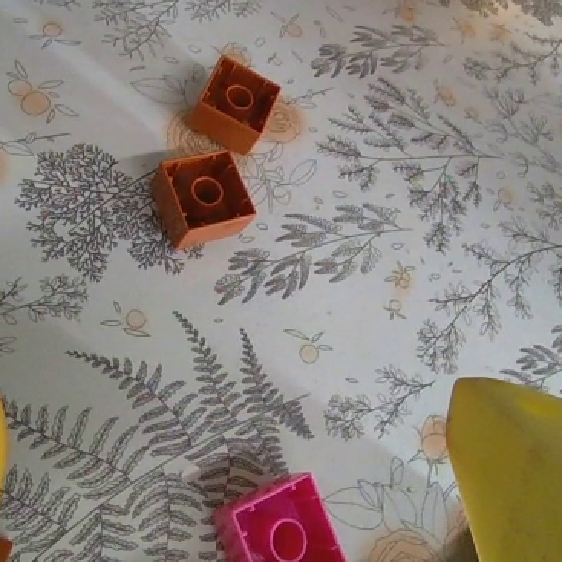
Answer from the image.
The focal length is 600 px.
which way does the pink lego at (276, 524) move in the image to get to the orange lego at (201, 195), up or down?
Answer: up
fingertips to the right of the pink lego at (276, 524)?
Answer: no
